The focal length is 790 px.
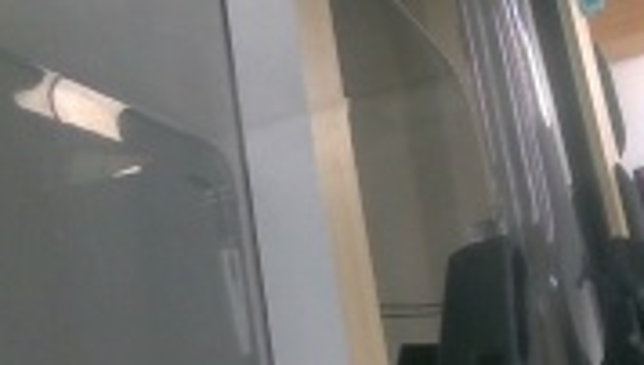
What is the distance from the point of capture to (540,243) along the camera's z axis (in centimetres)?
9.2

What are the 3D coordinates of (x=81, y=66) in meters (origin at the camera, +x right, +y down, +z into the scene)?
(-0.040, -0.020, 0.150)

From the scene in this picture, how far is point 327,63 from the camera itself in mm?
271

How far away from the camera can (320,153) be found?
0.330 meters

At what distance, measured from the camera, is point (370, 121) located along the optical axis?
30.7 cm

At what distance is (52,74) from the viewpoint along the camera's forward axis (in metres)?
0.153

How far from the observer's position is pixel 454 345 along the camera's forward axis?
0.077m

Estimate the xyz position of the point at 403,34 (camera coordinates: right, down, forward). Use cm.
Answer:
(2.7, -4.7, 25.6)

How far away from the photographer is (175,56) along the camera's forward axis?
0.140 meters

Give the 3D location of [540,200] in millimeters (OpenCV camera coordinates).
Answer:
(27, 2, 93)

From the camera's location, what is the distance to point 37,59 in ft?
0.509

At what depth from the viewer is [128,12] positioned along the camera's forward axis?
0.147m
